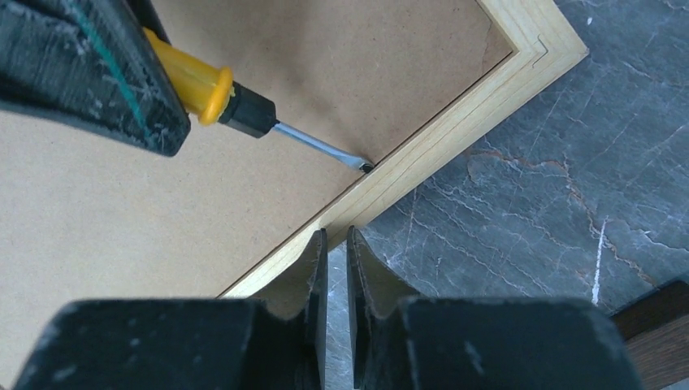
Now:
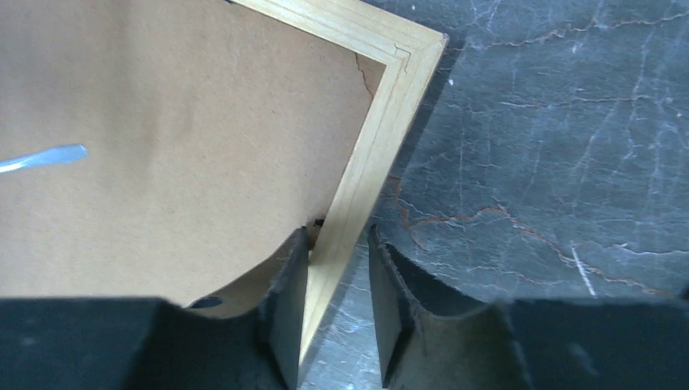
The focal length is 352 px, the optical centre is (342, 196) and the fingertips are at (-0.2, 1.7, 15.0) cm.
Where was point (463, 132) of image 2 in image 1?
[571, 79]
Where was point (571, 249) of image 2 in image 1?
[603, 222]
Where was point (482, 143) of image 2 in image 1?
[583, 96]
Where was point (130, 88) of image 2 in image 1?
out of view
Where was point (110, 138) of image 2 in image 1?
out of view
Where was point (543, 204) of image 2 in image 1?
[603, 174]
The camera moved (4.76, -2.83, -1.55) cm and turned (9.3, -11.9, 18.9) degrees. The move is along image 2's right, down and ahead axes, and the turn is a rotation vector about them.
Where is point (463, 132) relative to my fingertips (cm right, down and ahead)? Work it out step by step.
Same point in image 1: (571, 79)
Lens distortion: small
With the camera's turn undone = (571, 79) rotated by (-9.3, 11.9, -18.9) degrees = (622, 40)
Shift in x = 622 - 463 = 159 px
Pixels from centre = 622 - 342 = 280 px
Depth = (focal length * move right - pixels from centre * move ahead) / shift = (352 * 4.76 - 280 * (-1.55)) / 159 = (1675.52 - (-434)) / 159 = 2109.52 / 159 = 13.3 cm
Right of the camera = (x - centre x) * depth / focal length = (463 - 342) * 13.3 / 352 = 4.6 cm
Down from the camera = (y - centre y) * depth / focal length = (132 - 196) * 13.3 / 352 = -2.4 cm
From the fingertips = (right, down, depth) - fingertips = (4.6, -2.4, 13.3) - (-0.2, 1.7, 15.0) = (4.8, -4.1, -1.7) cm
Would the fingertips close on that exact spot? no
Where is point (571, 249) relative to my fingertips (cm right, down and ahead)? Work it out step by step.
Same point in image 1: (603, 222)
Lens distortion: small
With the camera's turn undone = (603, 222) rotated by (-9.3, 11.9, -18.9) degrees = (743, 172)
Shift in x = 743 - 571 = 172 px
Pixels from centre = 743 - 342 = 401 px
Depth = (focal length * move right - pixels from centre * move ahead) / shift = (352 * 4.76 - 401 * (-1.55)) / 172 = (1675.52 - (-621.55)) / 172 = 2297.07 / 172 = 13.4 cm
Right of the camera = (x - centre x) * depth / focal length = (571 - 342) * 13.4 / 352 = 8.7 cm
Down from the camera = (y - centre y) * depth / focal length = (249 - 196) * 13.4 / 352 = 2.0 cm
From the fingertips = (right, down, depth) - fingertips = (8.7, 2.0, 13.4) - (-0.2, 1.7, 15.0) = (8.9, 0.3, -1.6) cm
Would the fingertips close on that exact spot? no
